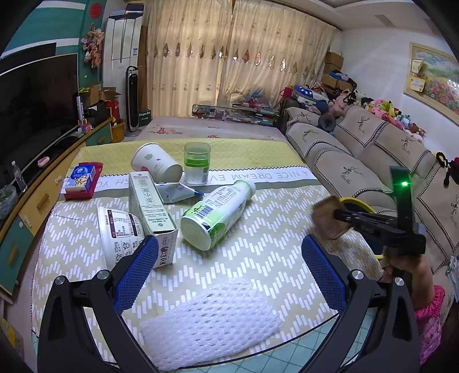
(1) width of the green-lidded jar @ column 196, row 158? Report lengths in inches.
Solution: approx. 1.8 in
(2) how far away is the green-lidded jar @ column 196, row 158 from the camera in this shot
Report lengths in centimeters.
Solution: approx. 31.3 cm
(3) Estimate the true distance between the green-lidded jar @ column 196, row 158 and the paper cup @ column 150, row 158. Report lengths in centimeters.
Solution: approx. 8.6 cm
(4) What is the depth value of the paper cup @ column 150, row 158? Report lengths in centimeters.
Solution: approx. 29.8 cm
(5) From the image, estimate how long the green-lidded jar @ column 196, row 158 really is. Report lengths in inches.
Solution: approx. 3.3 in
